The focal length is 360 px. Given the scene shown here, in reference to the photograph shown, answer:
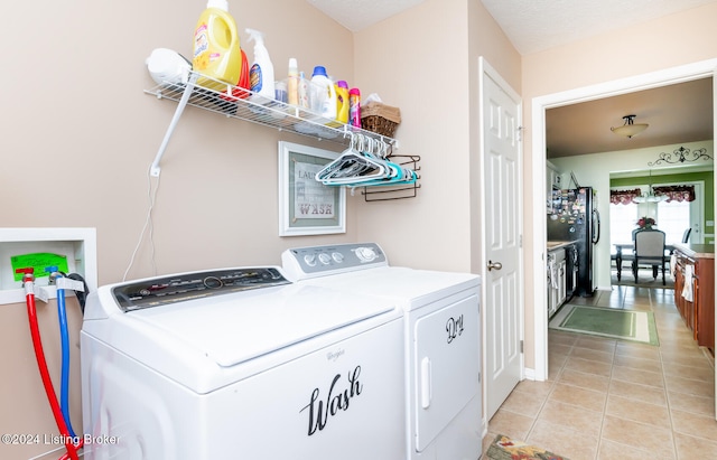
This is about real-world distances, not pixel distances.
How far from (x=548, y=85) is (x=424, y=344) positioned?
2.20 meters

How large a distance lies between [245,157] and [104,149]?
53cm

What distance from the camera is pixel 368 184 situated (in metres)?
1.78

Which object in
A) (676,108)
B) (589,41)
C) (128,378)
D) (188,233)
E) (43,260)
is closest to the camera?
(128,378)

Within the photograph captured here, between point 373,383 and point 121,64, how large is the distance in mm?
1298

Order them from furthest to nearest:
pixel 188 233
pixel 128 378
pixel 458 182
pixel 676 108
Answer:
1. pixel 676 108
2. pixel 458 182
3. pixel 188 233
4. pixel 128 378

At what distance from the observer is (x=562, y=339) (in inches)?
137

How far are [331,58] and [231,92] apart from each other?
102cm

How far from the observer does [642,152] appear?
232 inches

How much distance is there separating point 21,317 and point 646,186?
1073 centimetres

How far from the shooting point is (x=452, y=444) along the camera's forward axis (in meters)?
1.42

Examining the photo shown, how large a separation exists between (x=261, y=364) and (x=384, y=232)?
4.79 feet

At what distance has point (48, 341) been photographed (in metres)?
1.04

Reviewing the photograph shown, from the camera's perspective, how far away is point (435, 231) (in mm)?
1931

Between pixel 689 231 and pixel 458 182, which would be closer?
pixel 458 182

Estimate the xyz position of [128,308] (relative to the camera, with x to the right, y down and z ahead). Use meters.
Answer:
(-0.62, 0.21, 0.96)

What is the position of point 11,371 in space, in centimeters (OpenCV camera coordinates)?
(-94, 38, 97)

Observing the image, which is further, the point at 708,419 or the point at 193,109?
the point at 708,419

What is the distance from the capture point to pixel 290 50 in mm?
1753

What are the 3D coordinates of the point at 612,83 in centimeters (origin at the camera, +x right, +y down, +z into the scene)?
(161, -93, 227)

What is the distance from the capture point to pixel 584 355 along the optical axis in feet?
10.1

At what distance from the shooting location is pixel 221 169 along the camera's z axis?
1.47 meters
